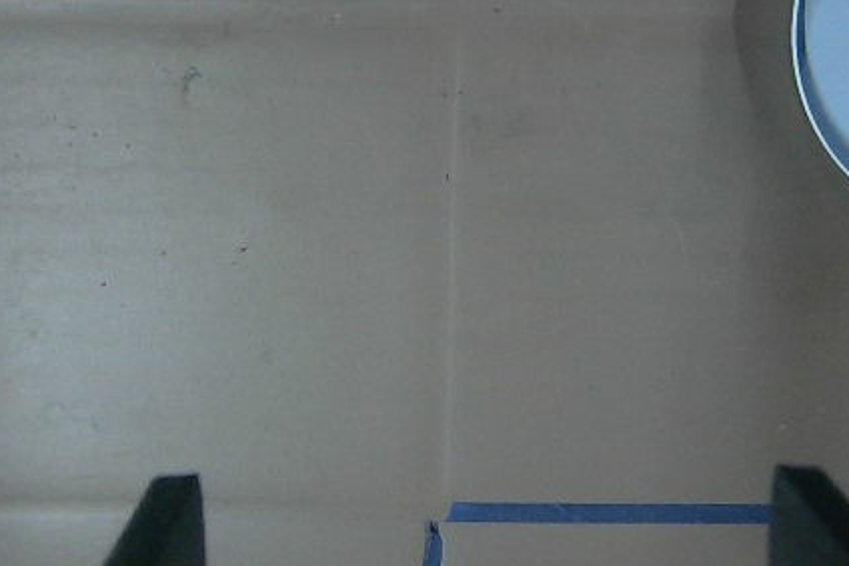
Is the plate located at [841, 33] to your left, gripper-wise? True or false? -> false
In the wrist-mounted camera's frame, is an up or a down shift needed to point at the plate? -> up
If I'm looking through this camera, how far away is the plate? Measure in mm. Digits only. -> 417
